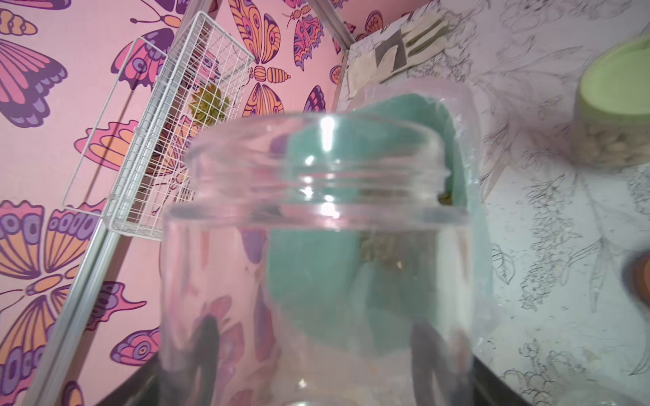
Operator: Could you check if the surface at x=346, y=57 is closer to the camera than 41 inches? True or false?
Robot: true
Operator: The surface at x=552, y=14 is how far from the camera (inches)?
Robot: 15.2 inches
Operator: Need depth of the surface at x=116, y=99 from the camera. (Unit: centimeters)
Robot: 37.6 centimeters
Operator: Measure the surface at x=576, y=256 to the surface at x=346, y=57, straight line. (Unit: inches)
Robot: 28.6 inches
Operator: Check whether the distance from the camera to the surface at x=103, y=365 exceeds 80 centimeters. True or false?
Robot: false
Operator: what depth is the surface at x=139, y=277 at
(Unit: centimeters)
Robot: 39.7 centimeters
